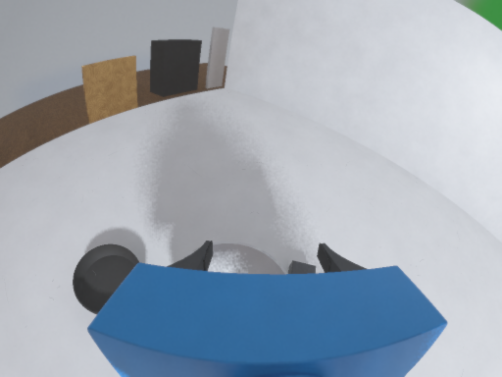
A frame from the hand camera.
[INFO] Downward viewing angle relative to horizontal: 40 deg
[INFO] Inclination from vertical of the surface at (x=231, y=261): 34 deg
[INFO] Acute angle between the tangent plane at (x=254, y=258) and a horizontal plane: 68 deg
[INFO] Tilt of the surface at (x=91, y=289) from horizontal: 0 deg
